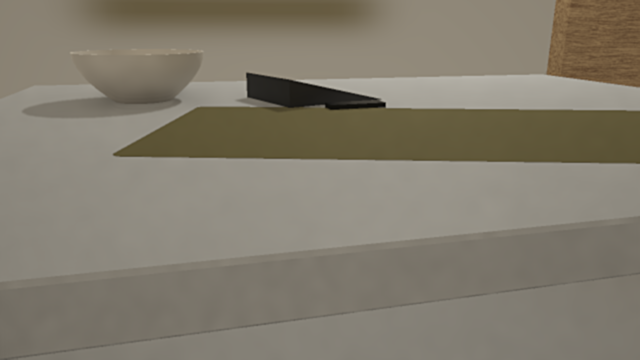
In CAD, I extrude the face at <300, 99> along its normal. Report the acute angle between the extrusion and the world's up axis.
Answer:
about 90°
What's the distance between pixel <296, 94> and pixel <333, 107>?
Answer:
about 0.043 m
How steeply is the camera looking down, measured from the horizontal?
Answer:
about 17°
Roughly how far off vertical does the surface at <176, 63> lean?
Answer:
about 18°
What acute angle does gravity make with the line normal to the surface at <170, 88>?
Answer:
about 45°
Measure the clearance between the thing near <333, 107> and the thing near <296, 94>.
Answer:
about 0.016 m
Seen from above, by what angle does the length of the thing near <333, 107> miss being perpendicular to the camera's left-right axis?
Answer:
about 71°
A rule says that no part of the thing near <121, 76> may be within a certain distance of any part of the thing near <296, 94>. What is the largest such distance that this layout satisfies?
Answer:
about 0.051 m
